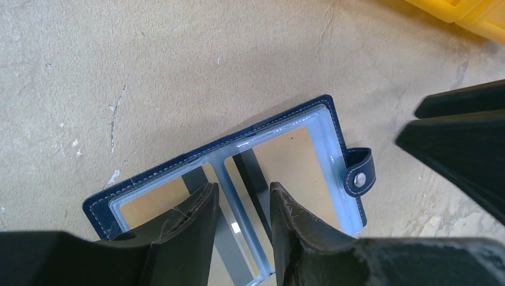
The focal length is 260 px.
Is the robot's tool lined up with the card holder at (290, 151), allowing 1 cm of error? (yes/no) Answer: no
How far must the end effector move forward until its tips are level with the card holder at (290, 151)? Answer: Approximately 0.029 m.
